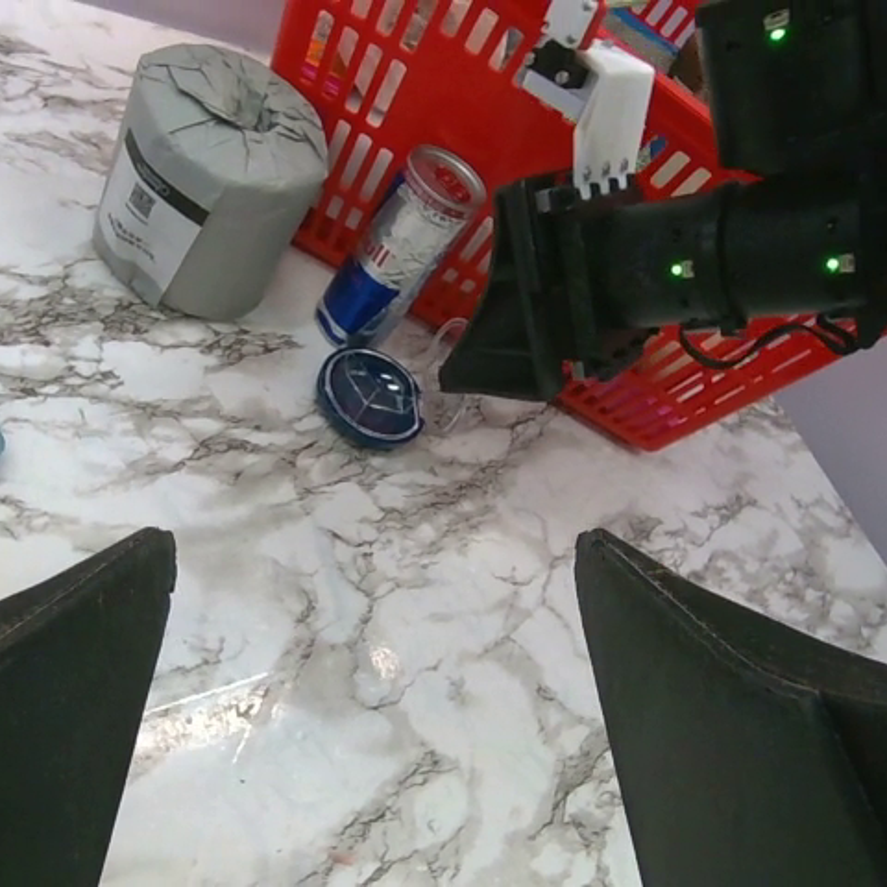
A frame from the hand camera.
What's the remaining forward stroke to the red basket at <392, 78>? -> 33.6 cm.
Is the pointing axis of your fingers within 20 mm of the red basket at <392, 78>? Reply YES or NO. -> NO.
